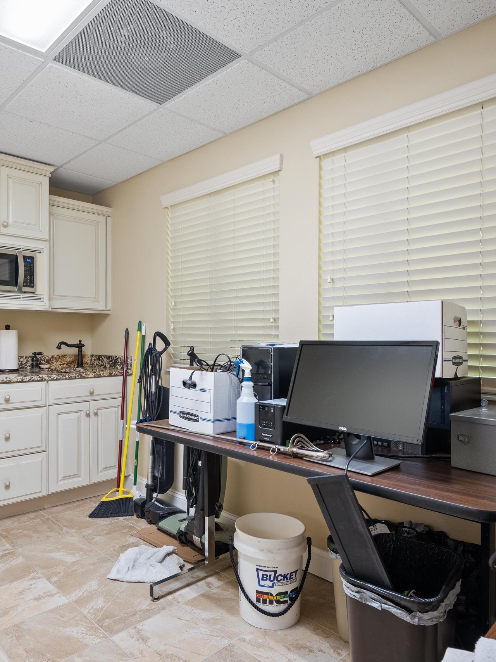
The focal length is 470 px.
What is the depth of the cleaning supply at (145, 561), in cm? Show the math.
Edges: (114, 564), (184, 564)
Actual span ≈ 34.7 cm
Span in the image = 184 - 114 = 70 px
Distance = focal length · actual span / span in the image = 470 · 34.7 / 70 = 233.0 cm
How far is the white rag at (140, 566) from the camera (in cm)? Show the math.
Edges: (114, 565), (183, 565)
Actual span ≈ 34.7 cm
Span in the image = 183 - 114 = 69 px
Distance = focal length · actual span / span in the image = 470 · 34.7 / 69 = 236.4 cm
